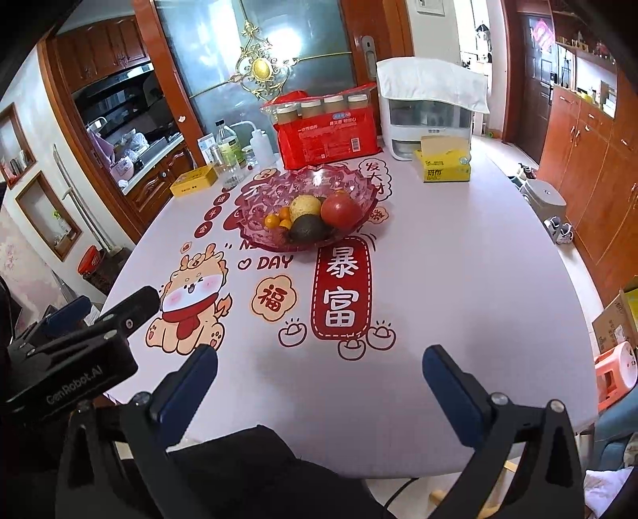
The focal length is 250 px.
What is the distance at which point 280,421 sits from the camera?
282 mm

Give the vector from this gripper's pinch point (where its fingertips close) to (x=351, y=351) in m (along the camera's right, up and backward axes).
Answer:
(0.043, -0.071, -0.199)

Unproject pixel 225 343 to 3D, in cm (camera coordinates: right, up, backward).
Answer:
(-15.6, -11.2, -37.1)

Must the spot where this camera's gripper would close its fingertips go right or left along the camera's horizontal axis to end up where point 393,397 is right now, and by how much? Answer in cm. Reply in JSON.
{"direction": "right", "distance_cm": 9.4}

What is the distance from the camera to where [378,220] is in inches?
18.91

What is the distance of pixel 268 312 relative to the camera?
393 mm

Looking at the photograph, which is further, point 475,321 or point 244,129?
point 244,129

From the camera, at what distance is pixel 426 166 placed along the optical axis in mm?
499

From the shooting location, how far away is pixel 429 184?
1.741ft

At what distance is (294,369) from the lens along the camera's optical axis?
0.327 meters

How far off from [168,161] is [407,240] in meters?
1.918

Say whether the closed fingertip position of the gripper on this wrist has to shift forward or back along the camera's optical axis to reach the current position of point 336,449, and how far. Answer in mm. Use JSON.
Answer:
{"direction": "forward", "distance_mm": 119}

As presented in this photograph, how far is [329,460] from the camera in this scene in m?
0.240

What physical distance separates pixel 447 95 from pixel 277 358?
675 mm

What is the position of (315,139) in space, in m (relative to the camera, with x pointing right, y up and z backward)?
(-0.013, 0.376, -0.604)

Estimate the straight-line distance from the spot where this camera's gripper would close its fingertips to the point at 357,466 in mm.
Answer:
226

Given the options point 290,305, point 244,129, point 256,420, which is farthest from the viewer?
point 244,129

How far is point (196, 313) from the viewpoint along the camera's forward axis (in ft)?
1.379

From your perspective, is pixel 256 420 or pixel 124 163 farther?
pixel 124 163

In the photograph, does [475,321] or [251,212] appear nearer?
[475,321]

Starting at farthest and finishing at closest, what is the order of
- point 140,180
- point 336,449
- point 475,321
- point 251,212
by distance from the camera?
1. point 140,180
2. point 251,212
3. point 475,321
4. point 336,449

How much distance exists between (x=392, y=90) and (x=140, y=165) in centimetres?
169.3

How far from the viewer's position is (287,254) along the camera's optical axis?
1.534 feet

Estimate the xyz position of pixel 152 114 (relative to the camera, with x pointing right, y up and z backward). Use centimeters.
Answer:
(-169.8, 163.3, -163.2)

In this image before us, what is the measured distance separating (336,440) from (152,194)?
1.847 m

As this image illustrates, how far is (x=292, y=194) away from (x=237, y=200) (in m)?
0.200

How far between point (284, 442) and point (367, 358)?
0.159 metres
